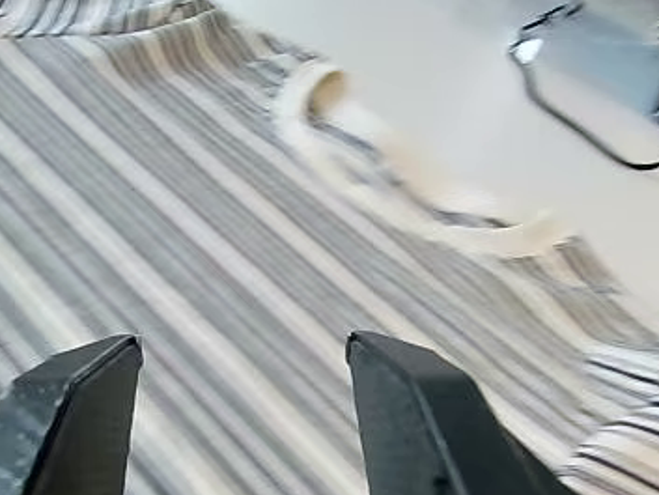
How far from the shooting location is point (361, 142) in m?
0.31

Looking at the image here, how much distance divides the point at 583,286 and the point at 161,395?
209mm

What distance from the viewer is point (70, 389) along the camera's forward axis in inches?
2.63

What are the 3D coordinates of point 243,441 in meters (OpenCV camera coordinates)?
(-0.026, 0.059, 0.165)

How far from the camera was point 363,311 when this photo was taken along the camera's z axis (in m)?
0.23

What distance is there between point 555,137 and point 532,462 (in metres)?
0.38

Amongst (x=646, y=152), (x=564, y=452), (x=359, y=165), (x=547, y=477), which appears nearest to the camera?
(x=547, y=477)

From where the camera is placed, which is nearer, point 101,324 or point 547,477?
point 547,477

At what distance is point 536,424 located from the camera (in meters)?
0.22

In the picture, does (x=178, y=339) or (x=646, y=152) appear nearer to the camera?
(x=178, y=339)

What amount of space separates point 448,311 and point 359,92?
16.0cm

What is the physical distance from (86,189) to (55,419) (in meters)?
0.18

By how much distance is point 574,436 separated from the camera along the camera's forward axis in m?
0.22

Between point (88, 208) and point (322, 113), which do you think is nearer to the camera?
point (88, 208)

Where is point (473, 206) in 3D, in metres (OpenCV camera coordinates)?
(0.071, -0.020, 0.303)

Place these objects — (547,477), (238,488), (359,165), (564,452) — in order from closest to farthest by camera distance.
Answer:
(547,477)
(238,488)
(564,452)
(359,165)

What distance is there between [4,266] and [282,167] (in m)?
0.14

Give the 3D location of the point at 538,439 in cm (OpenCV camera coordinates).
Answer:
(7.5, 7.0, 21.1)

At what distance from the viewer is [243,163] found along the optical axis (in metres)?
0.27

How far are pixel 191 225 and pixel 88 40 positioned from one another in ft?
0.44

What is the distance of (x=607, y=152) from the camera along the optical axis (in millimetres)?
418

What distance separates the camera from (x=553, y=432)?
21.7 cm

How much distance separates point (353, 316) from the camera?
0.22m
